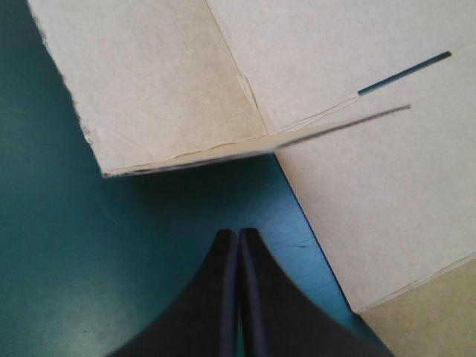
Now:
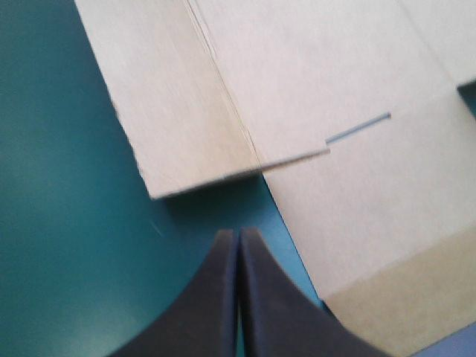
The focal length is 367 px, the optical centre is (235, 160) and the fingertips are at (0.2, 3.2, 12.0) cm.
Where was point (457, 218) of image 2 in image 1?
out of view
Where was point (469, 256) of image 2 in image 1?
out of view
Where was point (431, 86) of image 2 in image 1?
out of view
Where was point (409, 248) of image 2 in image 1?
out of view
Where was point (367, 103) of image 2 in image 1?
[416, 36]
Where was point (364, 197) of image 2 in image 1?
[415, 167]
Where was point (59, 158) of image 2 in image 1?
out of view
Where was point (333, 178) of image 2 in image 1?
[370, 141]
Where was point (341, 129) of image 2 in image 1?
[380, 73]
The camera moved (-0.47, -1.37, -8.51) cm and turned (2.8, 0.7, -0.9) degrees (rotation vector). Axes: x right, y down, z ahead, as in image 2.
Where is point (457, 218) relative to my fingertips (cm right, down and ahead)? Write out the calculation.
Match in image 1: out of view, so can't triangulate
Depth by eye ≈ 28.2 cm
Right of the camera ≈ 16.9 cm
Down from the camera ≈ 4.4 cm
Offset = (right, down, depth) − fingertips = (16.9, 4.4, 28.2) − (0.2, 3.2, 12.0) = (16.7, 1.2, 16.2) cm
Between the fingers? no
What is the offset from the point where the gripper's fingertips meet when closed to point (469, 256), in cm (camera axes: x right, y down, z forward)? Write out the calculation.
Match in image 1: out of view, so can't triangulate
Depth by eye ≈ 27.3 cm
Right of the camera ≈ 17.2 cm
Down from the camera ≈ 7.1 cm
Offset = (right, down, depth) − fingertips = (17.2, 7.1, 27.3) − (0.2, 3.2, 12.0) = (17.0, 3.9, 15.3) cm
Between the fingers? no
